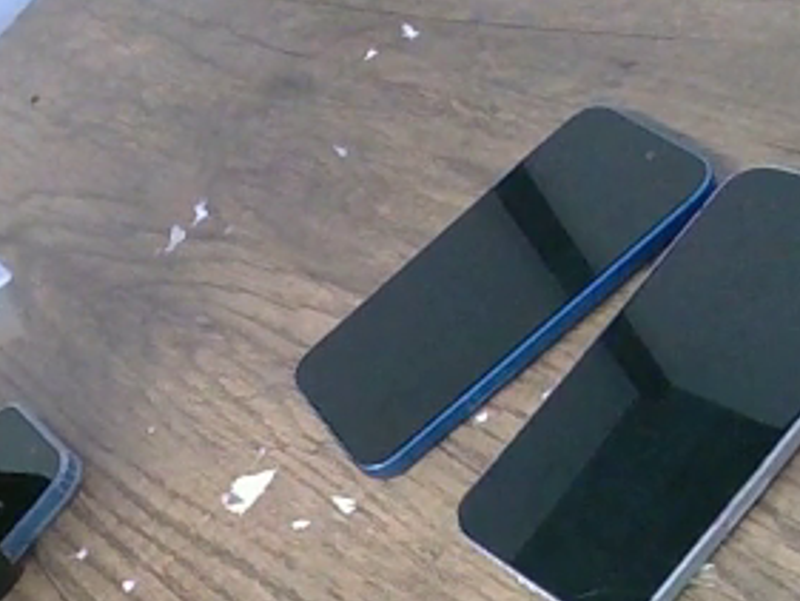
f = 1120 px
Judging from the image, the blue-edged phone @ (x=596, y=200) is about 15 cm long.
In terms of distance to the camera, between the blue-edged phone @ (x=596, y=200) and the silver phone @ (x=741, y=337) the larger belongs to the blue-edged phone.
